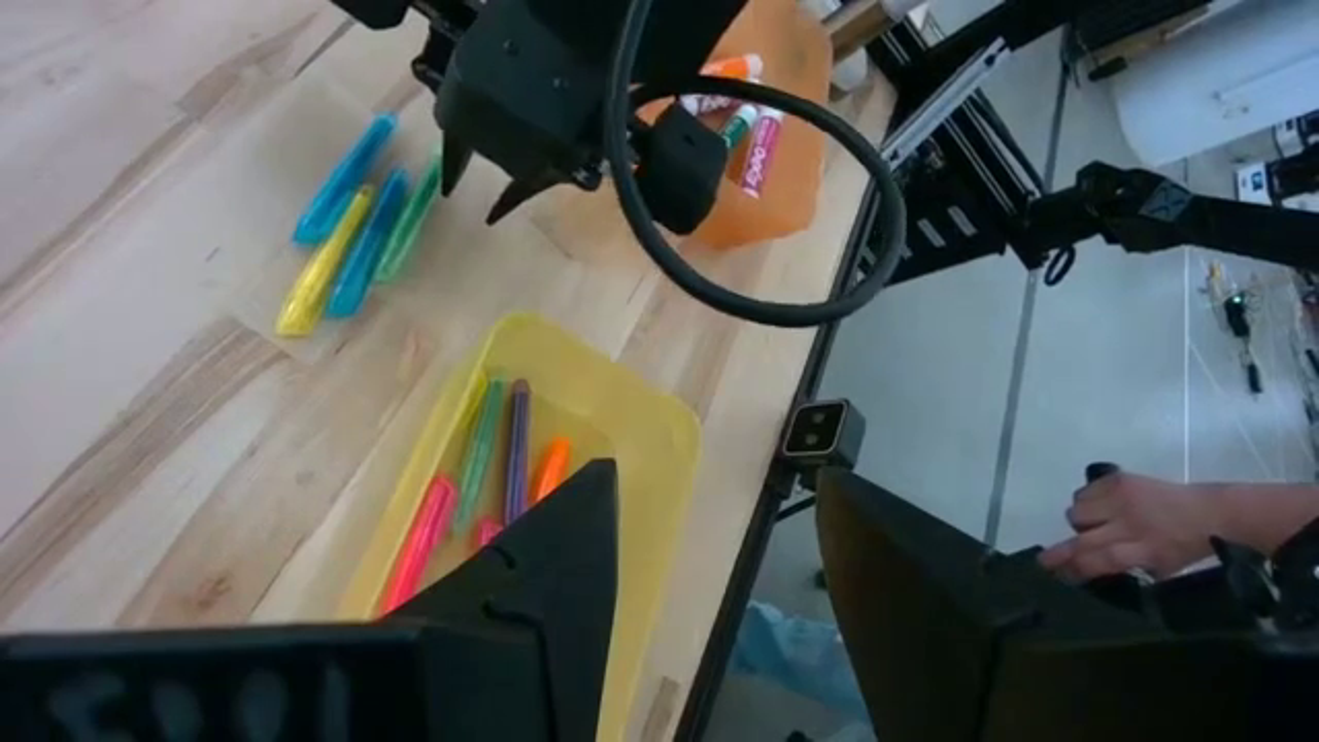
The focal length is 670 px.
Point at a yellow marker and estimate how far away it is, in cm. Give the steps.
Pixel: (303, 301)
Endpoints: (288, 335), (363, 185)
Size in pixels = √((363 - 288)² + (335 - 185)²) = 168 px
Real size ≈ 8.2 cm
Distance from the camera = focal length × real size / size in pixels = 670 × 8.2 / 168 = 32.7 cm
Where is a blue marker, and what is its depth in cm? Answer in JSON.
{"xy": [359, 268], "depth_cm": 31.9}
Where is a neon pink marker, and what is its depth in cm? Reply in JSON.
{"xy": [753, 167], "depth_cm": 48.9}
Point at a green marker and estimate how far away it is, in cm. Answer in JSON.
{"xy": [409, 223], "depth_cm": 34.0}
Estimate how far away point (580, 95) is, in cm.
22.9
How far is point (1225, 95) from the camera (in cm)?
319.8
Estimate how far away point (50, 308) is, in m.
0.252
